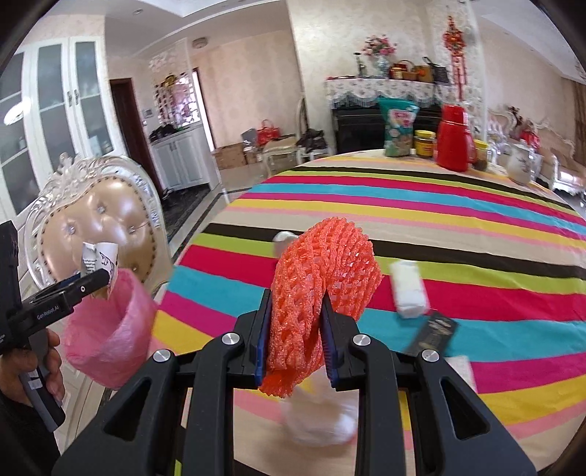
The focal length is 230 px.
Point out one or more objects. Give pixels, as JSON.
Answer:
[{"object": "pink bag", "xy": [110, 330]}, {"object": "orange foam net", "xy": [319, 286]}, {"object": "crumpled paper cup", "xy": [99, 262]}]

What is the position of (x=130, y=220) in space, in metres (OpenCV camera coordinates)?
(-0.540, -0.069, 0.599)

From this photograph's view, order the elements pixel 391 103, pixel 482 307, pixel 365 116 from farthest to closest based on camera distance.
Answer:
pixel 365 116, pixel 391 103, pixel 482 307

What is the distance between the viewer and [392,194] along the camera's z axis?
52.6cm

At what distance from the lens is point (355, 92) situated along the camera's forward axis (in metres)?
1.93

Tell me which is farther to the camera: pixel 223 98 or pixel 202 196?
pixel 223 98

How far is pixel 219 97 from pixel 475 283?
4504 mm

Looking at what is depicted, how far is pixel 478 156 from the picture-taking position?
0.58 meters

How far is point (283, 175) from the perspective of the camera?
29.16 inches

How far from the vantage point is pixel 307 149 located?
2330 millimetres

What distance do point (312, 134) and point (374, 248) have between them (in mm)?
2242

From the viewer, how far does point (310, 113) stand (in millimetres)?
2395

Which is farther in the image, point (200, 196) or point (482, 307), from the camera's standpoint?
point (200, 196)

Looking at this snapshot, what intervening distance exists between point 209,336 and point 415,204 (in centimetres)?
50.0

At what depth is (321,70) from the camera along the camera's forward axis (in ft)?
6.81

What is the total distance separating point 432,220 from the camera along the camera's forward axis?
412mm

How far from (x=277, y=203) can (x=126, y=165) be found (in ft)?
1.82

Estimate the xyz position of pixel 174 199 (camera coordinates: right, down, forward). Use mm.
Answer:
(-1835, -654, 3058)
